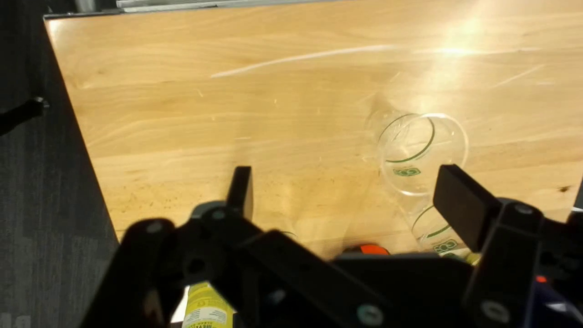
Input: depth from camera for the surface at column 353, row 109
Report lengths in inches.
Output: I'd estimate 17.0 in.
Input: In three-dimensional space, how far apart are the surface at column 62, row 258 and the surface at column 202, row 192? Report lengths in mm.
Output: Approximately 1432 mm.
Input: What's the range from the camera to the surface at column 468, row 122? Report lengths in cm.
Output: I'd say 45.9 cm.
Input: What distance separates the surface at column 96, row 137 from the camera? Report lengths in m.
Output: Approximately 0.417 m.
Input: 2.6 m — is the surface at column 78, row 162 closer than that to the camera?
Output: Yes
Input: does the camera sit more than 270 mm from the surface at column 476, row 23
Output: Yes
